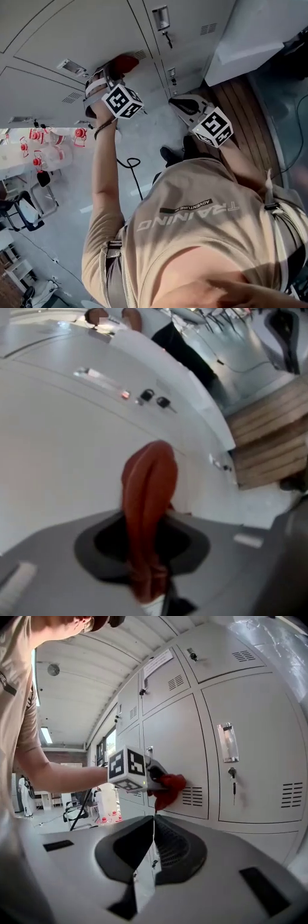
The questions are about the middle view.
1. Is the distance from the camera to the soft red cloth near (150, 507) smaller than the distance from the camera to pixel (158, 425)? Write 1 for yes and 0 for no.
1
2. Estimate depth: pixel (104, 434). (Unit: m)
About 0.114 metres
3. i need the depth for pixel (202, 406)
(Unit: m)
About 0.451 metres
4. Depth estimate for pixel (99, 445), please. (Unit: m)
About 0.107 metres
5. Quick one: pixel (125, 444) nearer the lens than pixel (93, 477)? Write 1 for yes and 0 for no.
0
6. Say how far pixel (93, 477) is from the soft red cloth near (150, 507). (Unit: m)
About 0.064 metres
